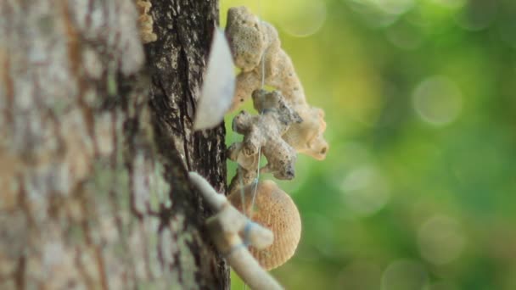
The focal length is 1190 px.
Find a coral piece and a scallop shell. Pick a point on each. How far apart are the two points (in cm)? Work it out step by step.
Coral piece: at (275, 75), depth ≈ 60.8 cm
Scallop shell: at (273, 220), depth ≈ 57.9 cm
Gap in the image plane ≈ 7.2 cm
Depth gap = 60.8 - 57.9 = 2.9 cm
Straight-line distance = √(gap in the image plane² + depth gap²) = √(7.2² + 2.9²) = 7.8 cm
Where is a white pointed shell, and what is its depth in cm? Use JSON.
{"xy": [215, 85], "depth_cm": 48.9}
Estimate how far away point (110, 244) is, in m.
0.471
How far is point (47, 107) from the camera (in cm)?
46.2
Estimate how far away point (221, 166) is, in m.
0.610
